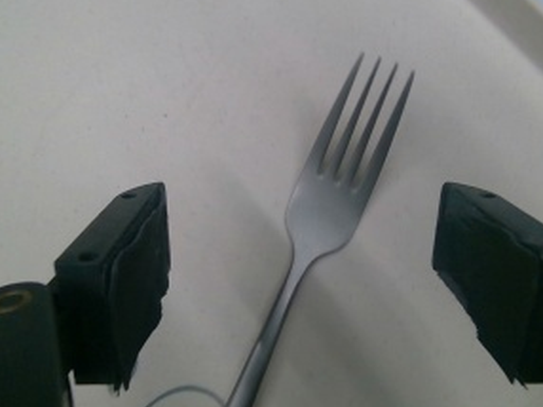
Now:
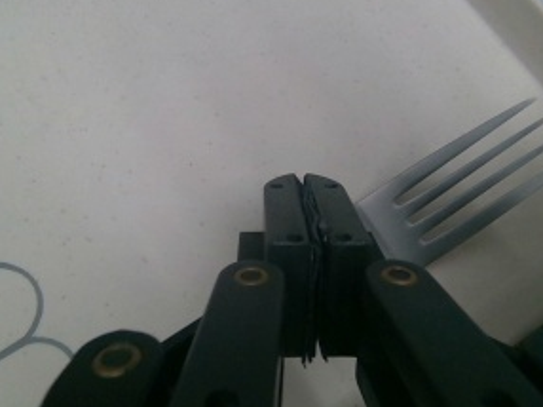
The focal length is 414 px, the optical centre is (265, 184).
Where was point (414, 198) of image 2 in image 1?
moved
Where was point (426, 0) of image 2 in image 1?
[523, 96]
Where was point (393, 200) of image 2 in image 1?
moved
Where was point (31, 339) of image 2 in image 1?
out of view
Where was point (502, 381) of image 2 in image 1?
on the gripper
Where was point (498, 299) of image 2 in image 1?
out of view
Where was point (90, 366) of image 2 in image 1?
on the gripper
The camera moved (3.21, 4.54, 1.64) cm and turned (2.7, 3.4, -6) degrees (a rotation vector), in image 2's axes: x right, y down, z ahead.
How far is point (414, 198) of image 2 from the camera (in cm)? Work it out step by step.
Same point in image 1: it moved, so can't triangulate
Estimated depth: about 11.7 cm
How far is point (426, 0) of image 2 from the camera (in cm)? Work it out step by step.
Same point in image 1: (523, 96)
Lens distortion: small
Without the rotation = (523, 96) rotated by (-2.7, -3.4, 6) degrees = (495, 144)
Parallax in y = 144 - 0 = 144 px
Pixels from centre = 144 - 184 = -40 px
Depth = (focal length * move down - pixels from centre * move ahead) / parallax = (414 * 4.54 - (-40) * 1.64) / 144 = (1879.56 - (-65.6)) / 144 = 1945.16 / 144 = 13.5 cm
